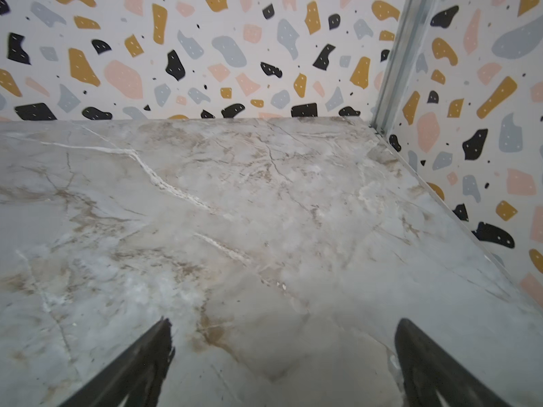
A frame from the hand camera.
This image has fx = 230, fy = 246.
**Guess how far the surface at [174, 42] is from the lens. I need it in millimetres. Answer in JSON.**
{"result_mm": 389}

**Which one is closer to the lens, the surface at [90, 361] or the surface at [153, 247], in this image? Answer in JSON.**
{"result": "surface at [90, 361]"}

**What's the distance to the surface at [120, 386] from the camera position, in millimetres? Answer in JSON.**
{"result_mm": 69}

